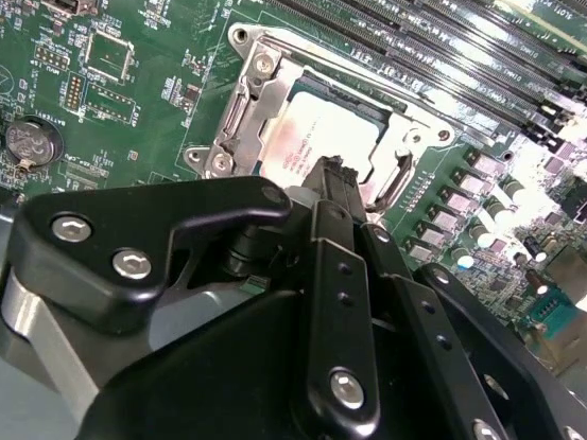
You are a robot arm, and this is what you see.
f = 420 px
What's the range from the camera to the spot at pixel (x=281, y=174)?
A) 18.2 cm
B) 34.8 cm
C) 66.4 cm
A)
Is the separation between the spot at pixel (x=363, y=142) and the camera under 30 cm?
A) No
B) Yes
B)
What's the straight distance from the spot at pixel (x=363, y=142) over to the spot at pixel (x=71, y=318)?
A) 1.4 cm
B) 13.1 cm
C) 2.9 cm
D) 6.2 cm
B)
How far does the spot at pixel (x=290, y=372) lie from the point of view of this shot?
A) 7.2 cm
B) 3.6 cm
A)
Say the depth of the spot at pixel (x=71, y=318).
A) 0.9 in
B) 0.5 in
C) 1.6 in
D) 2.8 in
D)
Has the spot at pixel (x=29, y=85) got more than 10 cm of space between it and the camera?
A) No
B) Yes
B)
